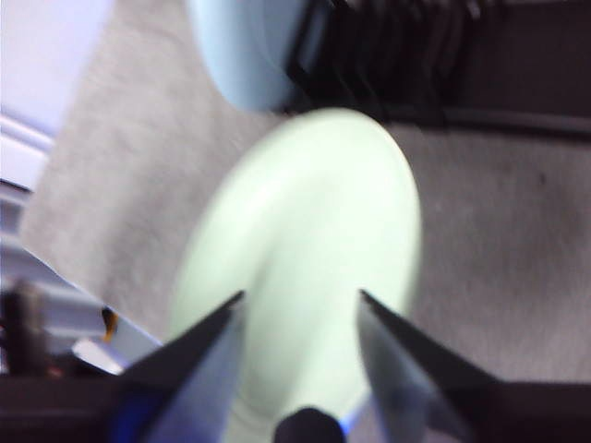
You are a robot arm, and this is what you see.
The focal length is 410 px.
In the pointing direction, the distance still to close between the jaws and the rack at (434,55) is 20.2 cm.
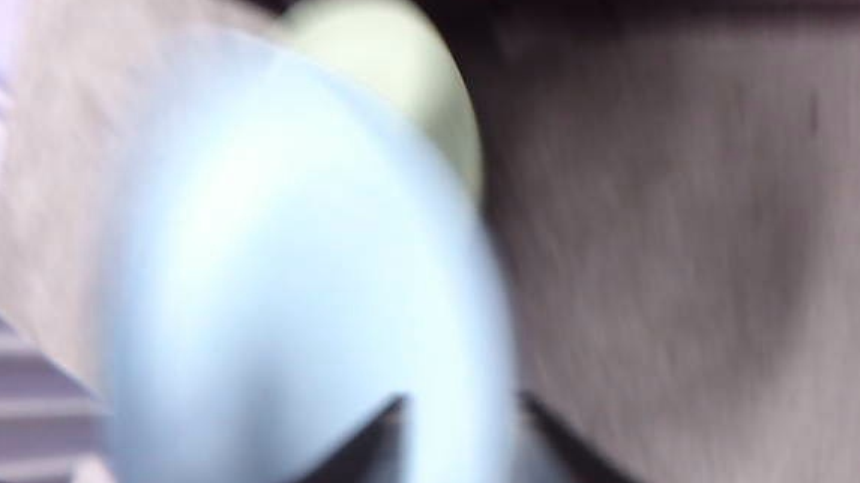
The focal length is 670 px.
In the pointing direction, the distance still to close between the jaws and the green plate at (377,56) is 21.8 cm.
